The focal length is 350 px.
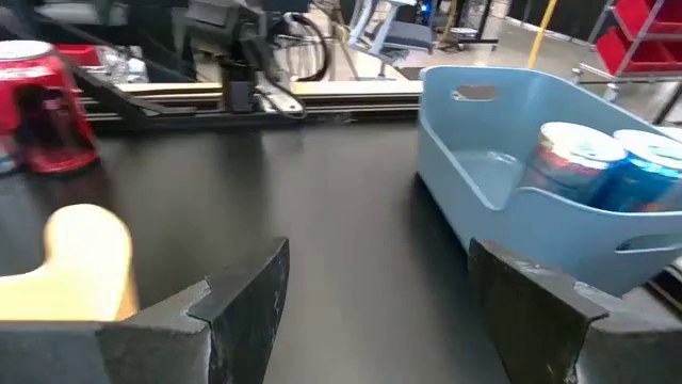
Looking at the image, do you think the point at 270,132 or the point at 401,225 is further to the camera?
the point at 270,132

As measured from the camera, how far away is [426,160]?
38.9 cm

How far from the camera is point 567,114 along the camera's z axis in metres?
0.402

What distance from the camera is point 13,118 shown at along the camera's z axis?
12.97 inches

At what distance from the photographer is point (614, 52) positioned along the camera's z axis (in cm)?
312.0

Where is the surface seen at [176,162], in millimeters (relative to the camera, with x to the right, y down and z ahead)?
(-203, -37, 415)

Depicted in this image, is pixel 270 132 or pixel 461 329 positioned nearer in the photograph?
pixel 461 329

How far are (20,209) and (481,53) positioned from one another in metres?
4.710

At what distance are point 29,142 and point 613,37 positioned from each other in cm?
412.4

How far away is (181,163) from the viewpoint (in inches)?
16.31

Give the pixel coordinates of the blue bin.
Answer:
(512, 181)

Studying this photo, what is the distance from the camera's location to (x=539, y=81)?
429 millimetres

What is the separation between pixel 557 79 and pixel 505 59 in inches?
171.76

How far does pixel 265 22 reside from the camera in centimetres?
45.5

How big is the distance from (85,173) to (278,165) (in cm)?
21.2

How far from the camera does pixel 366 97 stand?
592mm

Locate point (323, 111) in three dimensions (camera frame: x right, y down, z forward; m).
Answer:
(-0.034, -0.126, 0.533)
